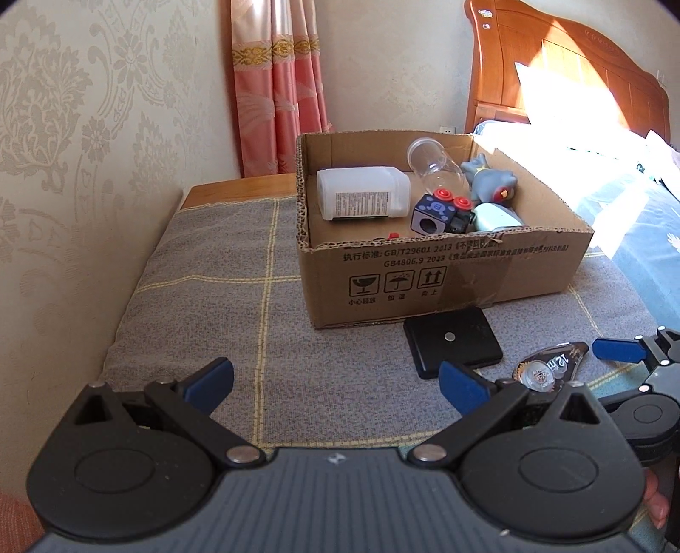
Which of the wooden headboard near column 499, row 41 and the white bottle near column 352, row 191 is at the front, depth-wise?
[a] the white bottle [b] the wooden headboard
a
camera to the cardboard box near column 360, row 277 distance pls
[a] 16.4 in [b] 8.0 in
b
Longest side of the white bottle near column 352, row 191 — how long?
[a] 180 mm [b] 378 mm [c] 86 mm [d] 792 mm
c
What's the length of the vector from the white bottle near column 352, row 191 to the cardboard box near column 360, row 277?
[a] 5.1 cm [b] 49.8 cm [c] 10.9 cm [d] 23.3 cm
c
